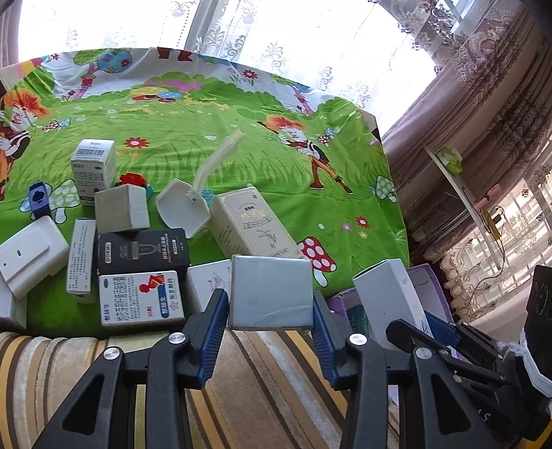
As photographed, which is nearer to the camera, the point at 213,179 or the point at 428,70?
the point at 213,179

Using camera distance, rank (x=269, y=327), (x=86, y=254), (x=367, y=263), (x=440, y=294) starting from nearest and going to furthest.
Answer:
(x=269, y=327) < (x=86, y=254) < (x=367, y=263) < (x=440, y=294)

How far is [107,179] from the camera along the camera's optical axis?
0.18 metres

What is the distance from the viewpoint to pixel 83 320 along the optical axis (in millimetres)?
139

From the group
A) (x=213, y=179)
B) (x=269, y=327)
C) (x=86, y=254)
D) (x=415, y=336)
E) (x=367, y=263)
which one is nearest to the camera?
(x=269, y=327)

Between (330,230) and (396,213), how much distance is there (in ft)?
0.69

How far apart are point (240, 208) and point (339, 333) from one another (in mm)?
167

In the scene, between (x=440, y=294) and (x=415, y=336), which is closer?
(x=415, y=336)

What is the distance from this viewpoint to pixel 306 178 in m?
0.40

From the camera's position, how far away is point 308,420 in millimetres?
101

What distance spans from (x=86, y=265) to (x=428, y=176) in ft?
5.39

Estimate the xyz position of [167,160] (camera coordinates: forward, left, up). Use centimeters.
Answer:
(29.1, 15.2, 9.1)

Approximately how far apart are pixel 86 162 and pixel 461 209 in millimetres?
1755

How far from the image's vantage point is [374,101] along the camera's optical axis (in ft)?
2.70

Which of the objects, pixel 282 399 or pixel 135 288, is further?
pixel 135 288

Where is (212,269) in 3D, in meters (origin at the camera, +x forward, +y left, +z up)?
(0.185, 0.053, -0.037)

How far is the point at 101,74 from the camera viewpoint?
33.9 cm

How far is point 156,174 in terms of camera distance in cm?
26.8

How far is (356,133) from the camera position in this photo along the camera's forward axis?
50.7 centimetres

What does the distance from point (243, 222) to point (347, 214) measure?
0.23m

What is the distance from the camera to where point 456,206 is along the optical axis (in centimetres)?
123.8

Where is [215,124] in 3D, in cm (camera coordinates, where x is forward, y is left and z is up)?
(39.3, 11.2, 18.9)

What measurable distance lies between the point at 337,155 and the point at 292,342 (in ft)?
1.47
